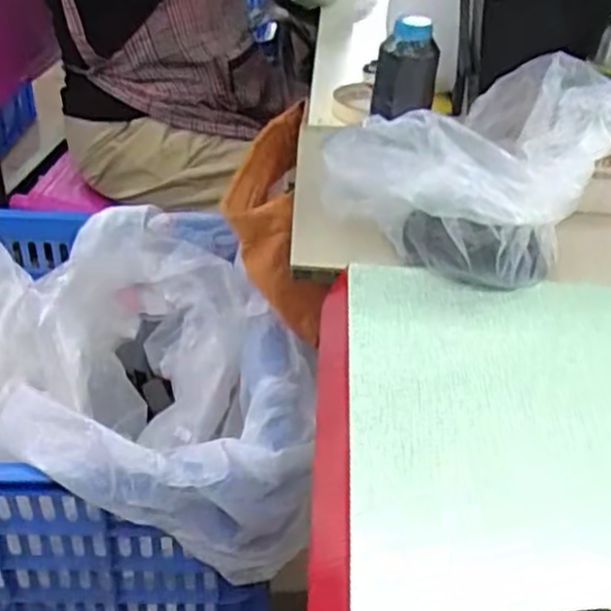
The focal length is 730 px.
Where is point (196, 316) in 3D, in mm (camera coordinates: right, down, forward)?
(-115, 12, 771)

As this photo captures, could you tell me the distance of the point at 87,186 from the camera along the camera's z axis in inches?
43.62

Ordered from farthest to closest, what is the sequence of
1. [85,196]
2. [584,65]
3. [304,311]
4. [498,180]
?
1. [85,196]
2. [304,311]
3. [584,65]
4. [498,180]

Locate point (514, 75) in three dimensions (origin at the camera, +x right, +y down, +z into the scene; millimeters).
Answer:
(156, -172, 557)

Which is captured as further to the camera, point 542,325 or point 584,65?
point 584,65

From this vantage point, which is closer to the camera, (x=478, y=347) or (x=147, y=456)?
(x=478, y=347)

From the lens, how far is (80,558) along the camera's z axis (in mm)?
646

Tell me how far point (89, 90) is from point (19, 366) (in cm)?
47.7

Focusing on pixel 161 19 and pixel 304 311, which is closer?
pixel 304 311

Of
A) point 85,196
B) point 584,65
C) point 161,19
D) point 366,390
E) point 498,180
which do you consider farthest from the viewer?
point 85,196

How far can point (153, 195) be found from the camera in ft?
3.44

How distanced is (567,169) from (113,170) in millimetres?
747

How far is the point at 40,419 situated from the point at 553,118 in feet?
1.45

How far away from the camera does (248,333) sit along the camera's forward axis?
710mm

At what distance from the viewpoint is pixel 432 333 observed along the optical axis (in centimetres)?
45.2

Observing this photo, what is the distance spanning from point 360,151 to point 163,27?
61.6 centimetres

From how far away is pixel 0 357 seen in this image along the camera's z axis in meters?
0.72

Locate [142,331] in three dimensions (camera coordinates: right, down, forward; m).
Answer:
(-0.199, 0.032, 0.888)

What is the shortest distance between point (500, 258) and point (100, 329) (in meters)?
0.54

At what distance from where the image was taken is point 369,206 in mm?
493

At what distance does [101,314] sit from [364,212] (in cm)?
45.3

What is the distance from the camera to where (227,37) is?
40.18 inches

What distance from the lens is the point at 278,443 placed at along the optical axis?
0.59 metres
